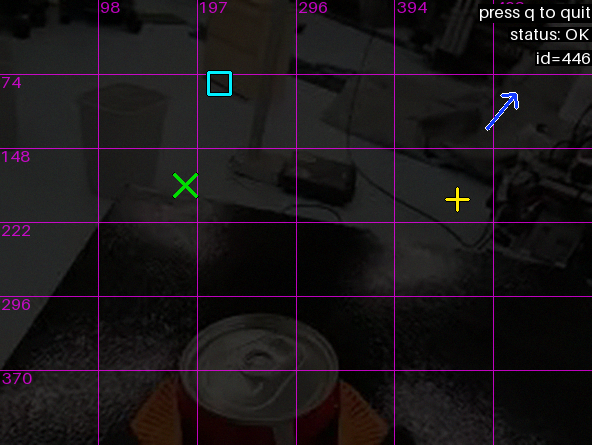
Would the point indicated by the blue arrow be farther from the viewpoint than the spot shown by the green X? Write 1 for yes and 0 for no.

1

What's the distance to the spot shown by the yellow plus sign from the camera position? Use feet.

9.3 feet

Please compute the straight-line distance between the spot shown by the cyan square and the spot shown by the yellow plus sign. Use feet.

6.2 feet

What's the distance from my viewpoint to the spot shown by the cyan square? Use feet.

12.7 feet

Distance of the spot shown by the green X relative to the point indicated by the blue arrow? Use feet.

6.0 feet

